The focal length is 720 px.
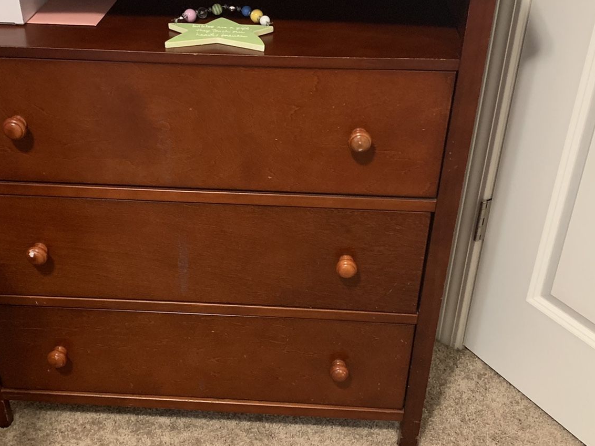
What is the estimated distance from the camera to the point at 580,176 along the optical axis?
1190mm

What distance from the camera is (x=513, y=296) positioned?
1.38 m

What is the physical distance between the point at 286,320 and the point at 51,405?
51 cm

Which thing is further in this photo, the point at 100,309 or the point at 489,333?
the point at 489,333

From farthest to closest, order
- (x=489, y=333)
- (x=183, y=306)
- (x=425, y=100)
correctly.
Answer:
1. (x=489, y=333)
2. (x=183, y=306)
3. (x=425, y=100)

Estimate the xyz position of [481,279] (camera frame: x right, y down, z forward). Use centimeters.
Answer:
(36, 11, 144)

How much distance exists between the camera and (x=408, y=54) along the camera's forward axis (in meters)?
0.94

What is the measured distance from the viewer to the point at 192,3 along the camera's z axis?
1106 mm

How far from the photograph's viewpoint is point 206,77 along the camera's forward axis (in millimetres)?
937

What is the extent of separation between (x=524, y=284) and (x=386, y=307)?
1.12 ft

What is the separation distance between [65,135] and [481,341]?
3.05ft

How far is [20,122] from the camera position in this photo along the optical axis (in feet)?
3.13

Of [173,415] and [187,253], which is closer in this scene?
[187,253]

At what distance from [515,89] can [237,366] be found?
667mm

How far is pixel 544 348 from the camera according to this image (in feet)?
4.43

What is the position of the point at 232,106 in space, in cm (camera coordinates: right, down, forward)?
(-9, -15, 96)

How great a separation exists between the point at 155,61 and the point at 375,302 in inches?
19.7

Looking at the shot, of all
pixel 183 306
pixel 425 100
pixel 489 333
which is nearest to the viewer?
pixel 425 100

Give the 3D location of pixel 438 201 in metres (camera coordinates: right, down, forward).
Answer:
(0.20, -0.03, 1.04)

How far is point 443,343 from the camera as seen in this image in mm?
1546

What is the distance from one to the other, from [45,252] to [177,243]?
0.20 meters

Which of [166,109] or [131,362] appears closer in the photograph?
[166,109]

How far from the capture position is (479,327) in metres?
1.48
